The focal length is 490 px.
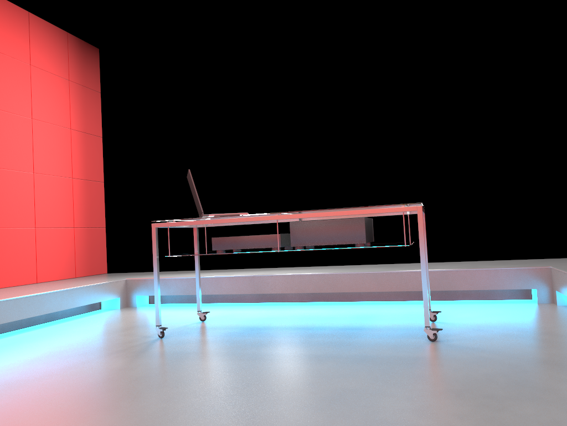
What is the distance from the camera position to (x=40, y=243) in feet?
14.7

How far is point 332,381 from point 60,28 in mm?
4646

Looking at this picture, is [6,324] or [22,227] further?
[22,227]

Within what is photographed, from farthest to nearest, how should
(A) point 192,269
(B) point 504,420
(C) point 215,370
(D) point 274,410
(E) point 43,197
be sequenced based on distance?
(A) point 192,269 > (E) point 43,197 > (C) point 215,370 > (D) point 274,410 > (B) point 504,420

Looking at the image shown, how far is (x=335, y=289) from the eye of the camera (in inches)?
150

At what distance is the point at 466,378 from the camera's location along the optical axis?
1.82 m

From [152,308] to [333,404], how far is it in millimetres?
2879

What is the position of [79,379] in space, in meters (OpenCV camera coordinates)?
(-0.87, 0.71, 2.08)

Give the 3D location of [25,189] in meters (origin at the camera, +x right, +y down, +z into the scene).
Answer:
(-2.30, -0.21, 4.37)

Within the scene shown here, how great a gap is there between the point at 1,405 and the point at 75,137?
147 inches

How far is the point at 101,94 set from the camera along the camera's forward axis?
5.46 metres

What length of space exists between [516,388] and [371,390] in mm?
487

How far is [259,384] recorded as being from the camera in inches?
74.2

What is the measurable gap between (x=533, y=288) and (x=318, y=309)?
1.51 metres

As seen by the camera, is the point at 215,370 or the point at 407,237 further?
the point at 407,237

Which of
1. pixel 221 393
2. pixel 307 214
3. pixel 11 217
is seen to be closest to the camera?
pixel 221 393

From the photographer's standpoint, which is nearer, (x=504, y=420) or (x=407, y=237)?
(x=504, y=420)

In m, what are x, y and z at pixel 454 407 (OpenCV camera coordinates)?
(0.53, 0.61, 1.53)

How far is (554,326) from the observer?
8.59ft

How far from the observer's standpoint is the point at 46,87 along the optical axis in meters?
4.69

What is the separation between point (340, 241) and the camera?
8.97 ft

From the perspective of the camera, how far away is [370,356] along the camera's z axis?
221cm

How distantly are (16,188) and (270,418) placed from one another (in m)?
3.68
